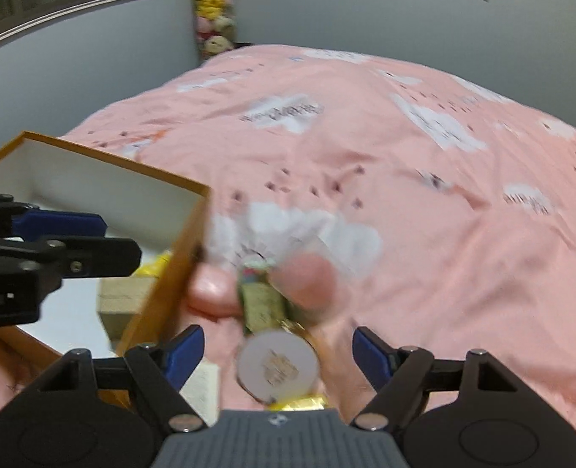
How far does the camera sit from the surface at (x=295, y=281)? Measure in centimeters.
26.6 centimeters
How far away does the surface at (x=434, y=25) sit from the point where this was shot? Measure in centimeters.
146.6 centimeters
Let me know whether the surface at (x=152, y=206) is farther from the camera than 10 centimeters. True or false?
true
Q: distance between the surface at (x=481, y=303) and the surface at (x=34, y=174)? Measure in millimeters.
547 millimeters
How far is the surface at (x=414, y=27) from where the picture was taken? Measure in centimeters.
152.8 centimeters
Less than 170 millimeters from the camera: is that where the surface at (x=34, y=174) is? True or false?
false
